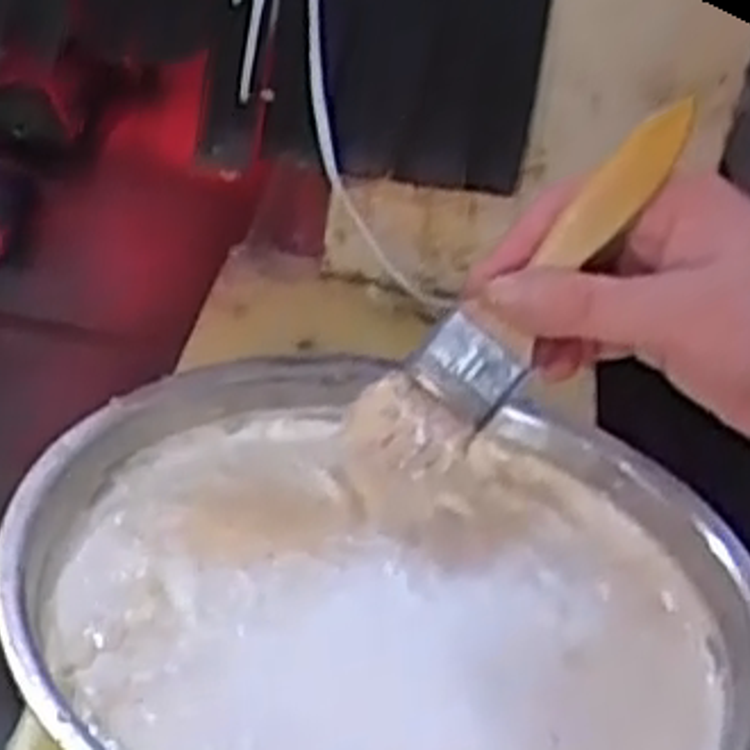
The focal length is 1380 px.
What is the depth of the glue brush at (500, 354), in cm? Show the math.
Edges: (694, 97), (410, 437)
Actual size parallel to the image plane ≈ 14.7 cm
Apparent size = √((694 - 410)² + (437 - 97)²) = 443 px
Depth = focal length · actual size / apparent size = 1380 · 14.7 / 443 = 45.8 cm
